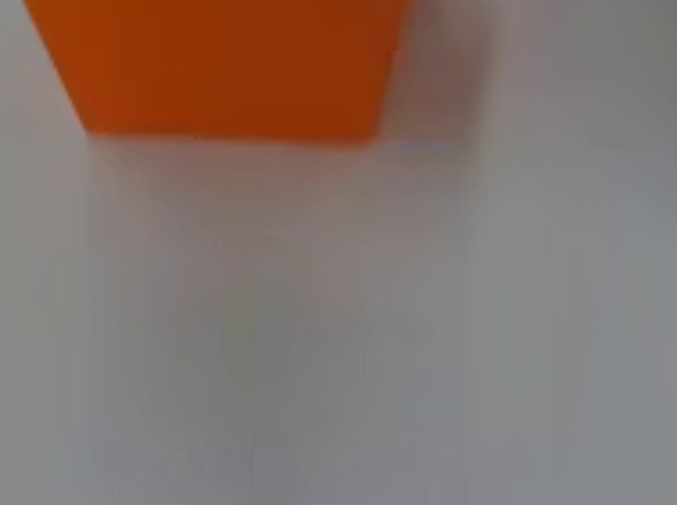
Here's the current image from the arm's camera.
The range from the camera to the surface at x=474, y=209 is 6.3 in.
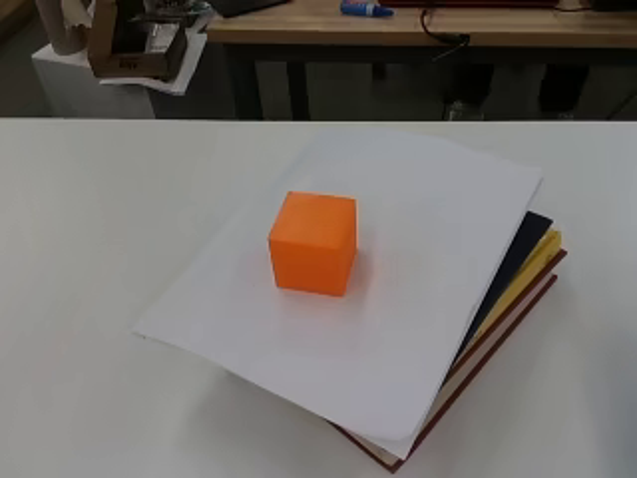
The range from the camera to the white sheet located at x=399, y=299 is 16.5 in.
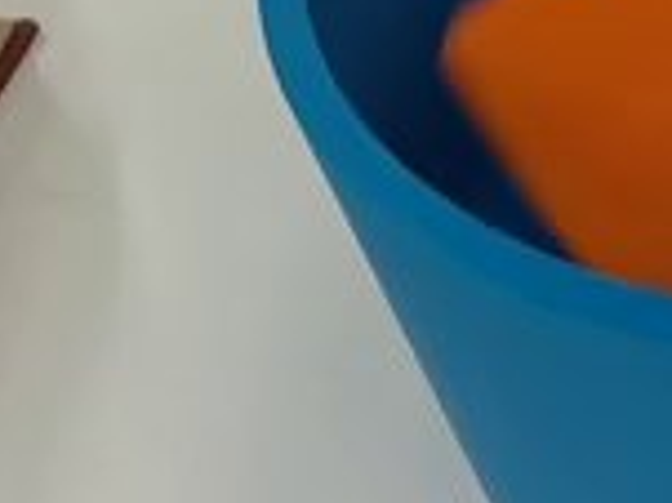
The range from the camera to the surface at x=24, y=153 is 13.3 in.
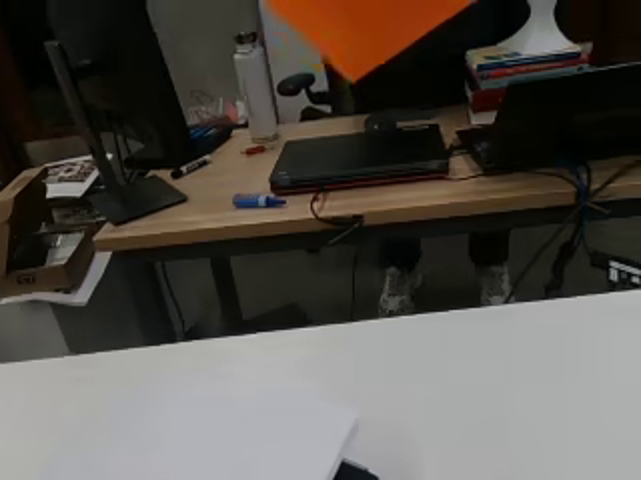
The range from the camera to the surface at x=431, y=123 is 59.0 in.
